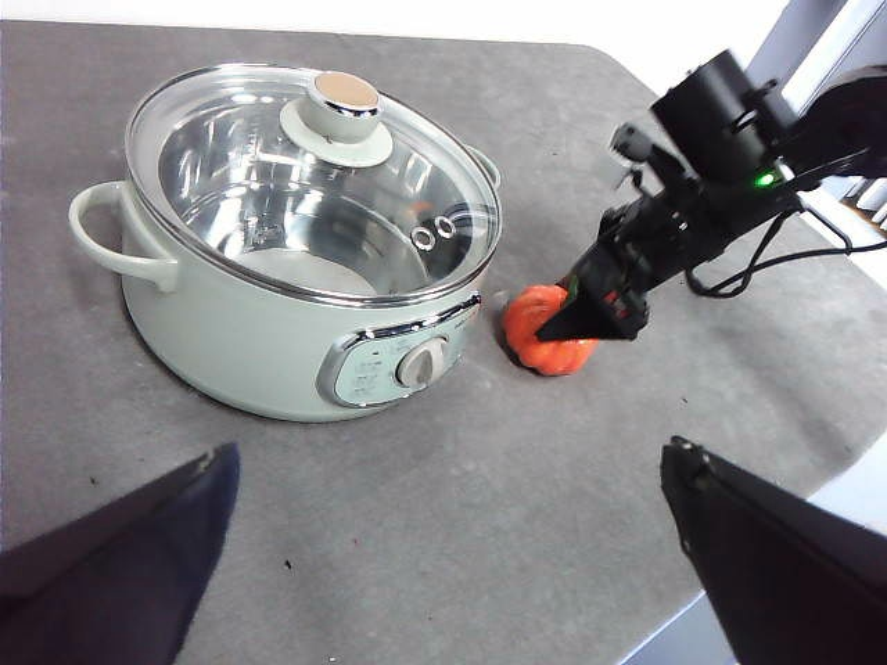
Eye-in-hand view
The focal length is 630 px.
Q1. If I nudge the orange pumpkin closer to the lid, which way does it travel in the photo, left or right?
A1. Left.

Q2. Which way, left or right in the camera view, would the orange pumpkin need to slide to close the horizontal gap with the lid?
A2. Left.

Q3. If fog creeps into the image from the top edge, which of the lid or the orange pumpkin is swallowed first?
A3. The lid.

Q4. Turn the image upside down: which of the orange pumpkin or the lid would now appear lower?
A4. The lid.

